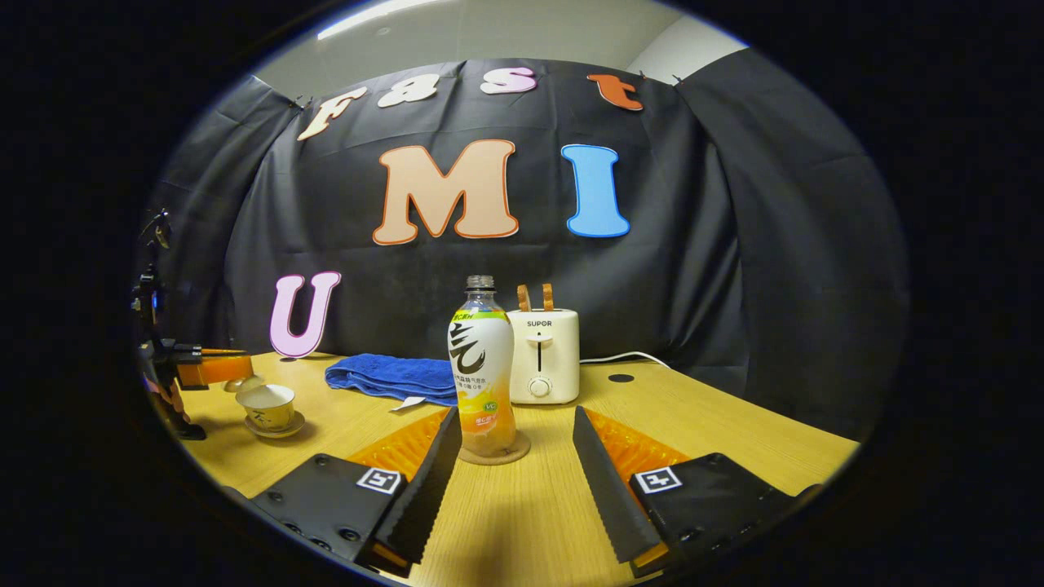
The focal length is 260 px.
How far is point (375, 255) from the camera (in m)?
0.625
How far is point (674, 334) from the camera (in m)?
0.597
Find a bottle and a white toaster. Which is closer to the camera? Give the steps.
Bottle: pixel (479, 339), depth: about 22.6 cm
White toaster: pixel (545, 364), depth: about 39.1 cm
Comparison: 22.6 < 39.1
Answer: bottle
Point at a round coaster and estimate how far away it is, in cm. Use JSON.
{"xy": [519, 447], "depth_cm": 26.2}
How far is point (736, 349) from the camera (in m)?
0.528
